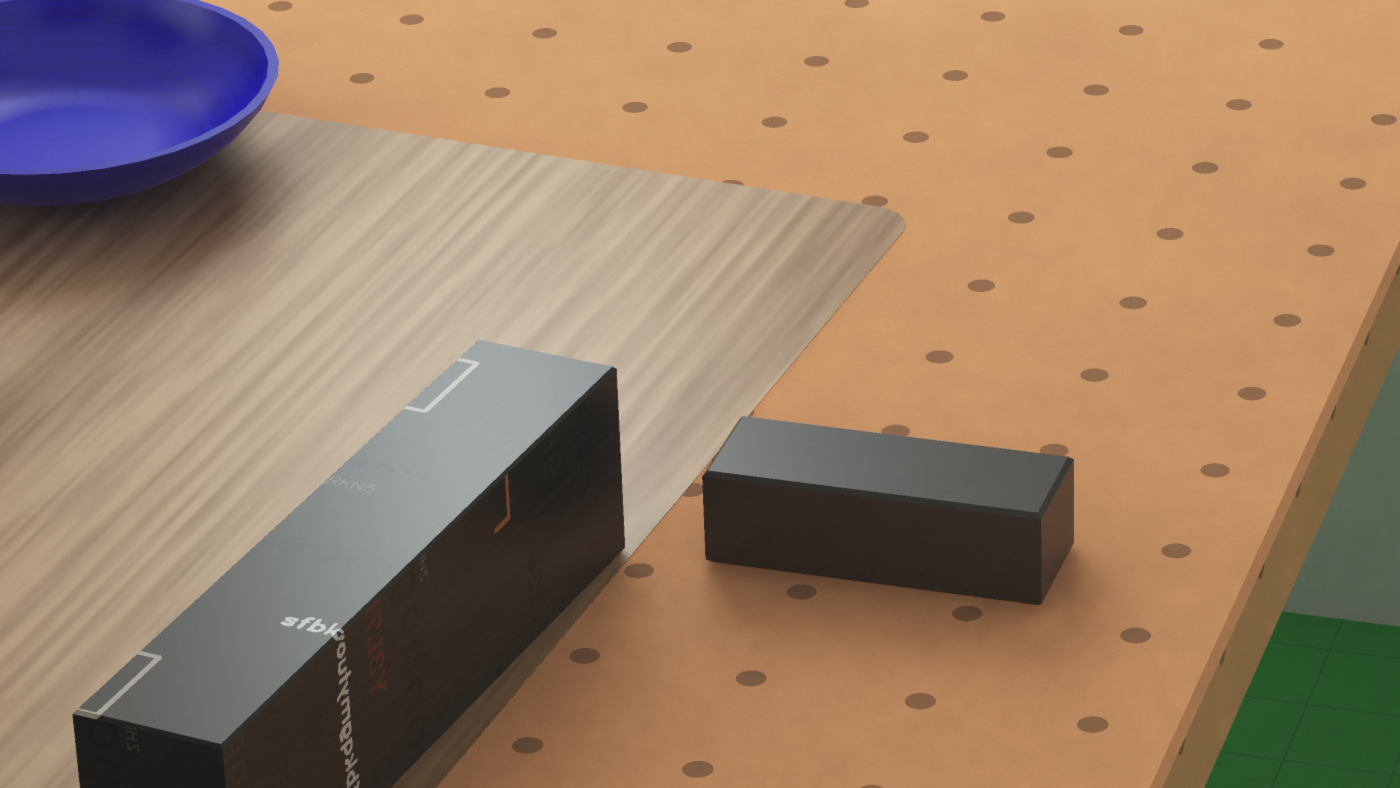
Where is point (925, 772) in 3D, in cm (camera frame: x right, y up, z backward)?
(5.1, -8.6, -129.5)

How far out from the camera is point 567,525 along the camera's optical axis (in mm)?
1355

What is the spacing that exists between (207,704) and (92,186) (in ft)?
1.081

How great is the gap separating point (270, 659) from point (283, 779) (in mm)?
26

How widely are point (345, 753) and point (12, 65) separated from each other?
0.407 meters

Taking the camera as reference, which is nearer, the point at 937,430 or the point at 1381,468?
the point at 937,430

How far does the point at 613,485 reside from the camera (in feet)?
4.510

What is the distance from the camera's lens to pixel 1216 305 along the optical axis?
1.490 metres

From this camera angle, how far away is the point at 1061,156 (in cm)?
157.0

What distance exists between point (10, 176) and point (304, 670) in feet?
1.051

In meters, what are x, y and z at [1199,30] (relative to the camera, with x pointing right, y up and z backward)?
(0.143, 0.104, -1.639)

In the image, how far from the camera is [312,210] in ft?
5.107

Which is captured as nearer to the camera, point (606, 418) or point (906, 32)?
point (606, 418)

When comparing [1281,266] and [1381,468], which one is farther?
[1381,468]

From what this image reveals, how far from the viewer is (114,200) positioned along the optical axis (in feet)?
5.139

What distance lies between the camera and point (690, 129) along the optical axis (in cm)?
159.4

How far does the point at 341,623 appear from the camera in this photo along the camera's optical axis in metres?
1.262

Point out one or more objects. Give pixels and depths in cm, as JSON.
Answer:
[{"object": "box", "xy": [380, 592], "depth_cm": 127.4}]
